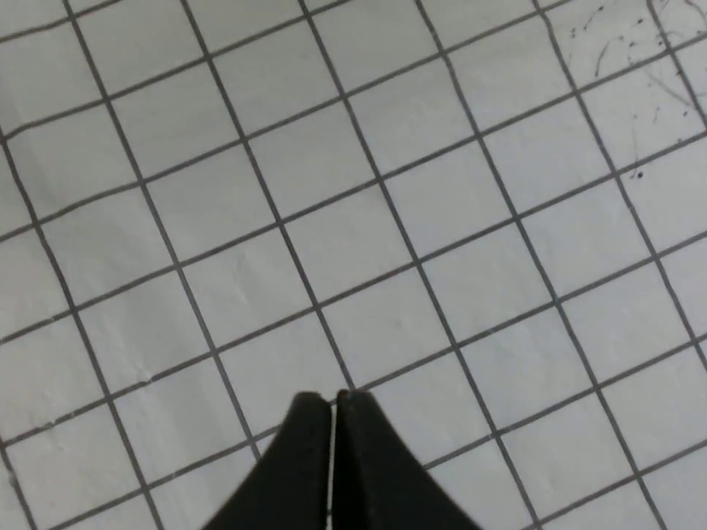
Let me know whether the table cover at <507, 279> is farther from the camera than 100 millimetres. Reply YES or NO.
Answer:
YES.
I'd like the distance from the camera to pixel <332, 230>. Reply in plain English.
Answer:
Maybe 288 millimetres.
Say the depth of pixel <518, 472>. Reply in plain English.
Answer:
Close to 285 millimetres.
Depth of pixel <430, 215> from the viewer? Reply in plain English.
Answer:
It's roughly 292 millimetres from the lens.
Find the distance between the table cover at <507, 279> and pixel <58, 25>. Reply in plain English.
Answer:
Somewhere around 225 millimetres.
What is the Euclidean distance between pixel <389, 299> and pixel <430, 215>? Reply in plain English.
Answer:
I get 41 millimetres.
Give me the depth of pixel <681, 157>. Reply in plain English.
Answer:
I'd say 303 millimetres.
